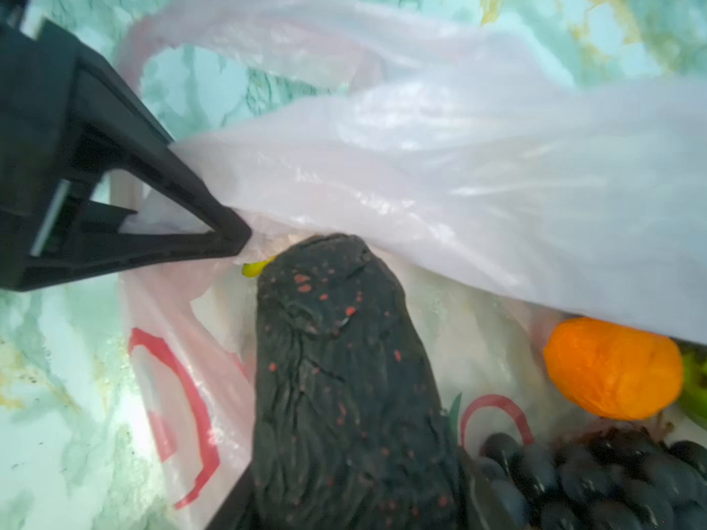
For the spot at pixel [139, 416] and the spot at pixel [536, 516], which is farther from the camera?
the spot at pixel [139, 416]

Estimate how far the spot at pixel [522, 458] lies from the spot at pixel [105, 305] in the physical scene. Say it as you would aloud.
nine inches

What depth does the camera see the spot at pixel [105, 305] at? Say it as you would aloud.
seven inches

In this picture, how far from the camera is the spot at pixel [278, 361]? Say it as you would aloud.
three inches

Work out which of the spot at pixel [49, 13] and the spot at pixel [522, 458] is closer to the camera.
the spot at pixel [522, 458]

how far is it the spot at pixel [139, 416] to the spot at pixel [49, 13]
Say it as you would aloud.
ten inches

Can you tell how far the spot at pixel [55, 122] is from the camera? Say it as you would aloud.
three inches

